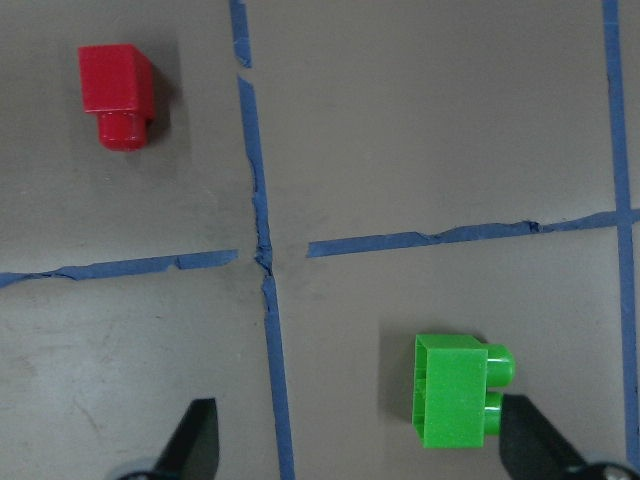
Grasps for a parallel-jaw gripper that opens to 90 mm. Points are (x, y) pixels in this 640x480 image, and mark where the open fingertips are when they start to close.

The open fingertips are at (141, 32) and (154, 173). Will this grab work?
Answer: Yes

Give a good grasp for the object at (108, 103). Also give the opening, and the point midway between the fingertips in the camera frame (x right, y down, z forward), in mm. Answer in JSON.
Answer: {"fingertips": [[79, 109], [178, 93]], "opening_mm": 62, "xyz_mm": [-119, -86, 287]}

